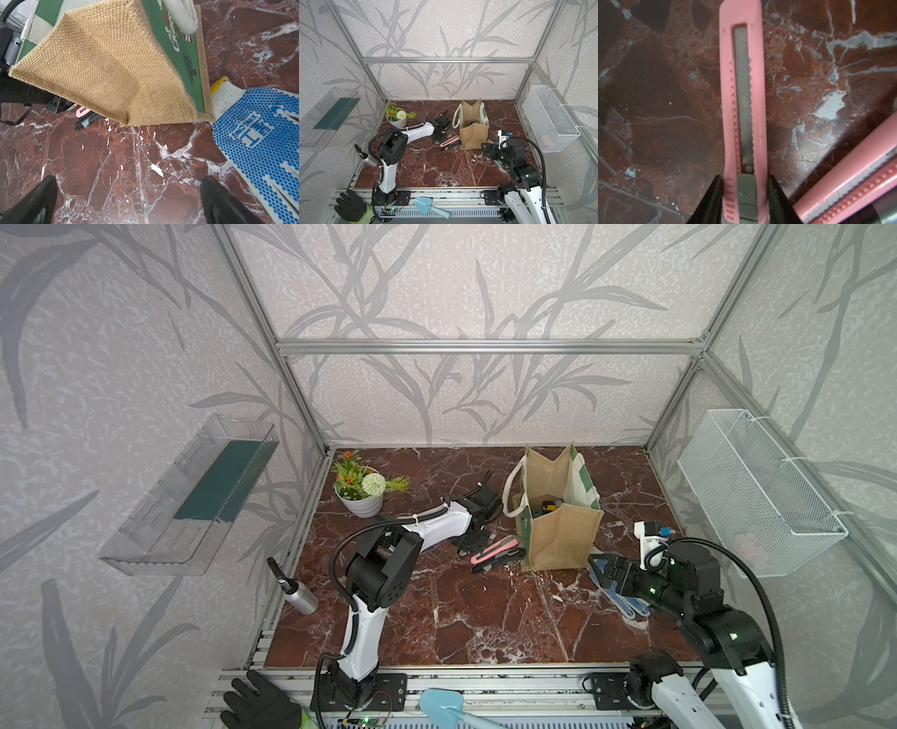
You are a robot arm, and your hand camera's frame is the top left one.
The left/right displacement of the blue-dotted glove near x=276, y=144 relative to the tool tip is 8.2 inches to the right.
